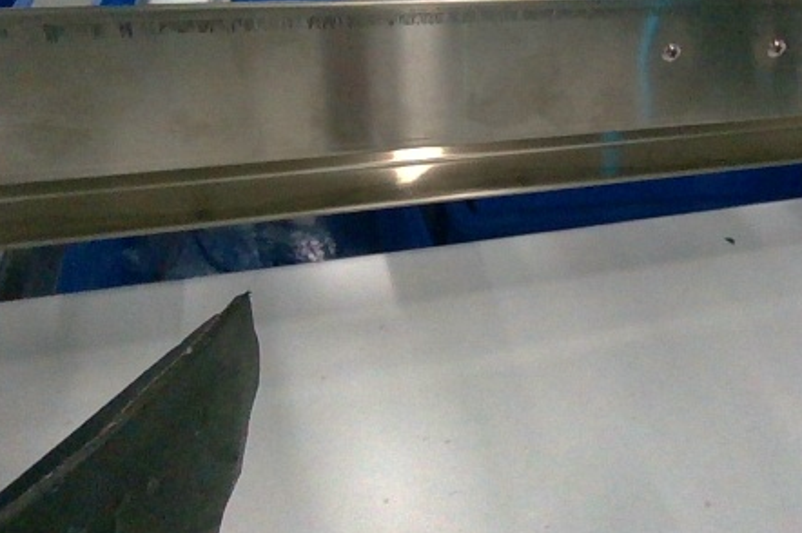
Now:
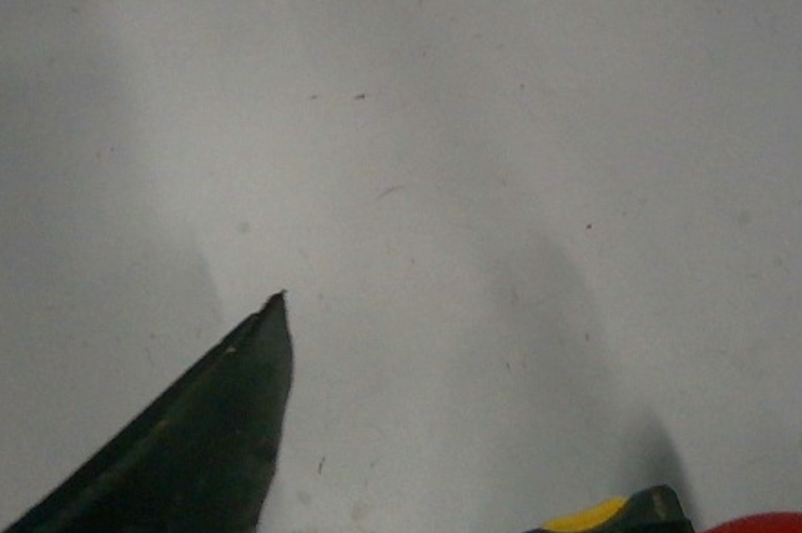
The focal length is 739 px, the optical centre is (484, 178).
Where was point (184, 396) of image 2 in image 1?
on the gripper
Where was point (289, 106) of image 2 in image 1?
[411, 439]
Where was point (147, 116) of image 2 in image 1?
[346, 435]
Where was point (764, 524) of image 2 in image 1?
out of view
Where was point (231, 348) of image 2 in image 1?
on the gripper
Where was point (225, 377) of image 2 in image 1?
on the gripper
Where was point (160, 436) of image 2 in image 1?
on the gripper
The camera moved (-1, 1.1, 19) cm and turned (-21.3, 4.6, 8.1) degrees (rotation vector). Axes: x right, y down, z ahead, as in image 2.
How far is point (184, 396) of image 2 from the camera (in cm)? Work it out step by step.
In image 1: it moves with the camera, so can't triangulate
Depth ≈ 8.0 cm
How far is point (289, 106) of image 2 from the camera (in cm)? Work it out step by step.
In image 1: (411, 439)
Lens distortion: small
Without the rotation = (411, 439) rotated by (21.3, -4.6, -8.1) degrees = (373, 167)
Parallax in x = 373 - 289 = 84 px
Pixels from centre = 373 - 484 = -111 px
Depth = (focal length × move right - pixels from centre × move ahead) / parallax = (739 × (-1) - (-111) × 19) / 84 = (-739 - (-2109)) / 84 = 1370 / 84 = 16.3 cm
